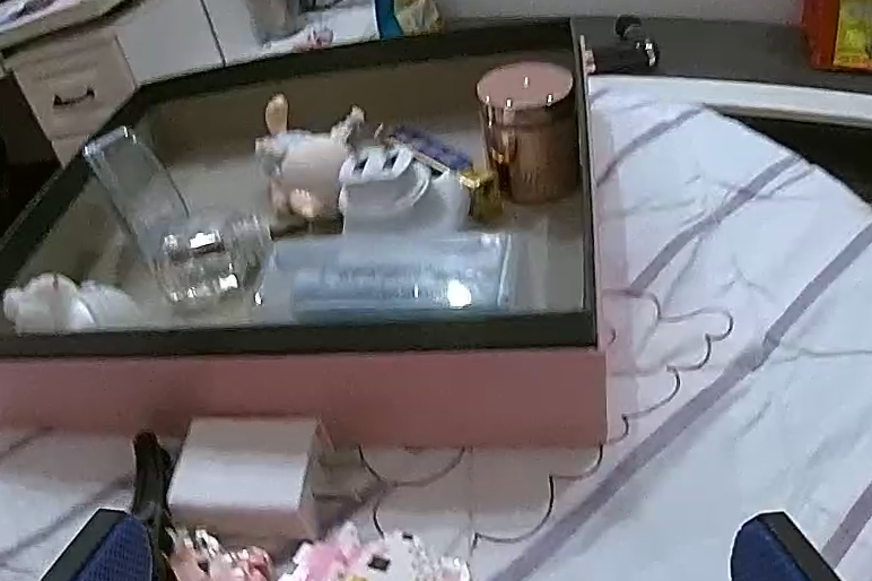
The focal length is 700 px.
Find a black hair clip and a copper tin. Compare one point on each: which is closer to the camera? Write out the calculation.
Black hair clip: pixel (156, 496), depth ≈ 22.5 cm
Copper tin: pixel (532, 129), depth ≈ 29.5 cm
Compare the depths: 22.5 < 29.5
Closer: black hair clip
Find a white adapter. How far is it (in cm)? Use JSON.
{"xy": [244, 473], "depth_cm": 22.1}
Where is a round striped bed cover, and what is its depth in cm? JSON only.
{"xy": [676, 564], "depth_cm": 18.7}
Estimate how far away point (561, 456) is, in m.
0.224
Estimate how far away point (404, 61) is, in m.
0.378
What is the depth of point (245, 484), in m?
0.218
